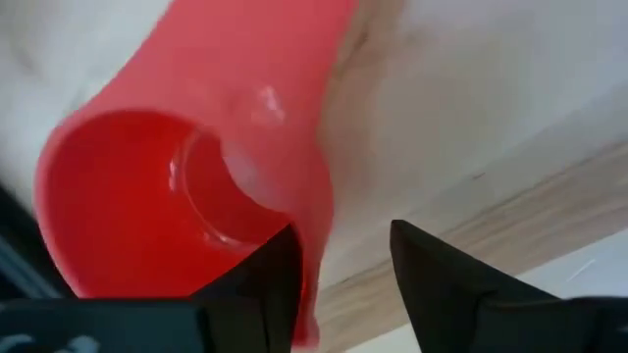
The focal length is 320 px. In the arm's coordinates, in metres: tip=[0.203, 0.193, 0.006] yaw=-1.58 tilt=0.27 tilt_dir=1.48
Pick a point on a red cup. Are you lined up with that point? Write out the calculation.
Red cup: pixel (182, 168)
Going straight down, the gripper lands at: (354, 213)
Offset right in the picture ≈ -0.070 m
Offset up in the picture ≈ 0.016 m
Picture right, in the arm's axes = (cos(yaw), sin(yaw)) = (cos(-1.58), sin(-1.58)) = (-0.009, -1.000)
Picture up, in the arm's axes = (-sin(yaw), cos(yaw)) = (1.000, -0.009)
Move = offset right · picture right + offset up · picture up = -0.070 · (-0.009, -1.000) + 0.016 · (1.000, -0.009) = (0.017, 0.070) m
Goal = tip + move = (0.203, 0.193) + (0.017, 0.070) = (0.220, 0.263) m
Distance to move = √(0.017² + 0.070²) = 0.072 m
Lined up (within 0.02 m)? 0.072 ≥ 0.02, so no
